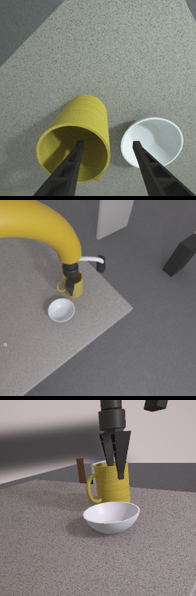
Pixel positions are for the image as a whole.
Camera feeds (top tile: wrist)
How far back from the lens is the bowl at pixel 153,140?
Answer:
24.8 centimeters
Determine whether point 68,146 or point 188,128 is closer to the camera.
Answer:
point 68,146
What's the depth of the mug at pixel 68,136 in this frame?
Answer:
21.5 centimeters
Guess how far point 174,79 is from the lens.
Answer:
21.4 centimeters
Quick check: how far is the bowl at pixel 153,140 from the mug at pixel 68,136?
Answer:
17.6 centimeters
